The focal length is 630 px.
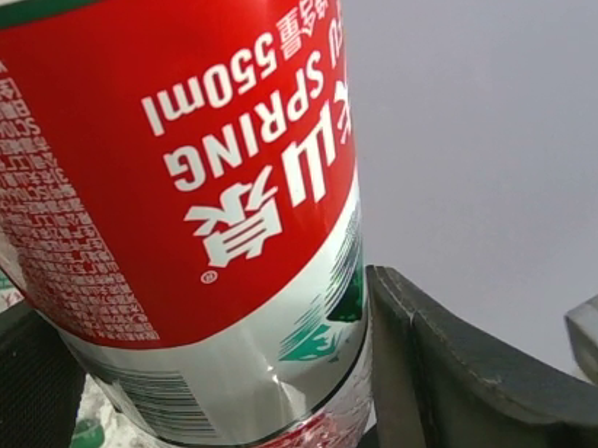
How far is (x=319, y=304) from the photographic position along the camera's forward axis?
0.099 m

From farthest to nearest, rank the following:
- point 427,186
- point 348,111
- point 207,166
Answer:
1. point 427,186
2. point 348,111
3. point 207,166

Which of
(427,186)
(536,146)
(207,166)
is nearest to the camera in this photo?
(207,166)

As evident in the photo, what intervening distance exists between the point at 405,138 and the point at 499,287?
0.699 ft

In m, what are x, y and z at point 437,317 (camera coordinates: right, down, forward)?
(0.023, 0.016, 0.110)

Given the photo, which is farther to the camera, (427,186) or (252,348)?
(427,186)

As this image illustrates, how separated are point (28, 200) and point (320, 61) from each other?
0.038 m

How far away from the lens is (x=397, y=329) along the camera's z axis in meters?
0.115

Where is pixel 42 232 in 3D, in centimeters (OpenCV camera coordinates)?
(-3.1, 0.1, 7.4)

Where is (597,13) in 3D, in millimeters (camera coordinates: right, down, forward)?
(322, -228, 691)

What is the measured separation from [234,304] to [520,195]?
0.715 m

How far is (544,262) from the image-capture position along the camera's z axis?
2.457 ft

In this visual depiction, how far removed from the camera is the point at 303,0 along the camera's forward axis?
68 millimetres

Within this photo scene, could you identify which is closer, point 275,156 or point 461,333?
point 275,156

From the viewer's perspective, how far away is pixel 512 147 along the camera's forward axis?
29.36 inches

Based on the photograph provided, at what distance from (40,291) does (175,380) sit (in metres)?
0.025

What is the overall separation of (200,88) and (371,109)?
2.509 ft

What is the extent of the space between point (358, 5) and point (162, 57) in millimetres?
790

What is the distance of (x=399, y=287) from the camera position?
128mm

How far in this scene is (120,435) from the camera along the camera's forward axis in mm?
594

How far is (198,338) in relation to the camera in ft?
0.295

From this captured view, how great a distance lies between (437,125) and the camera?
2.555ft

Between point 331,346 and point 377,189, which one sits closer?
point 331,346
